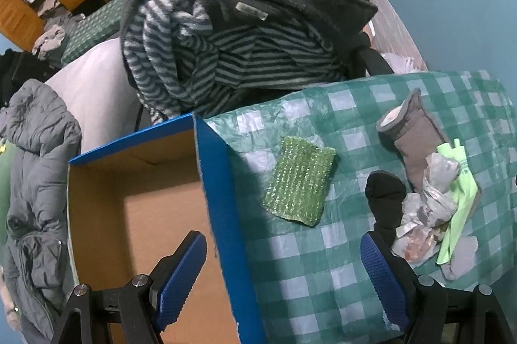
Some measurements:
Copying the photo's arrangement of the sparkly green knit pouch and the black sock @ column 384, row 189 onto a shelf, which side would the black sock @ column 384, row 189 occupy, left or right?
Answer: right
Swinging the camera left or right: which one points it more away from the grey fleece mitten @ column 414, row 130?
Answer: left
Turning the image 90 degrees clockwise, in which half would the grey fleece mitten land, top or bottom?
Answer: bottom
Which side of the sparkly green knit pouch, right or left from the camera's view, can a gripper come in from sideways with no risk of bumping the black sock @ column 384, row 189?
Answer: left
